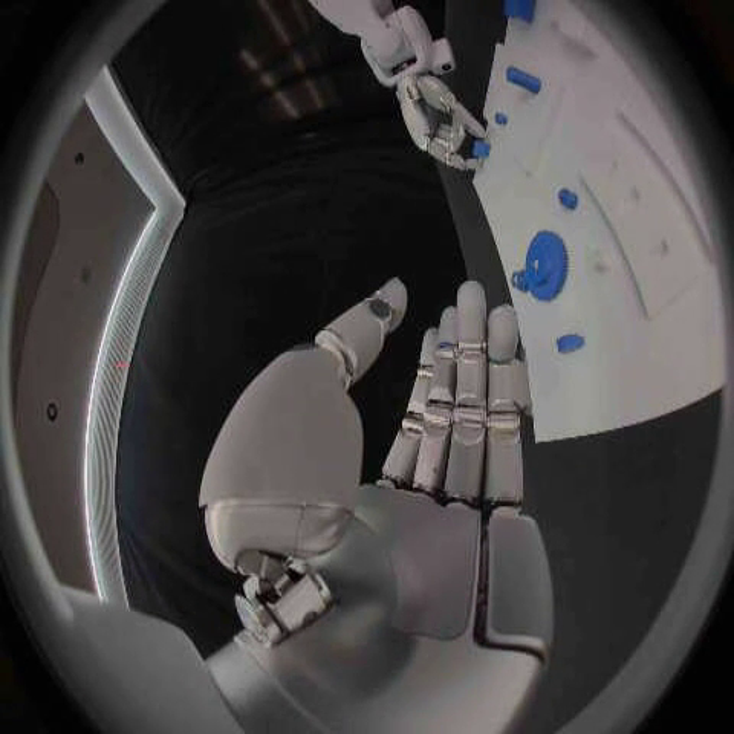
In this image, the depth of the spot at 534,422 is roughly twenty-one centimetres.
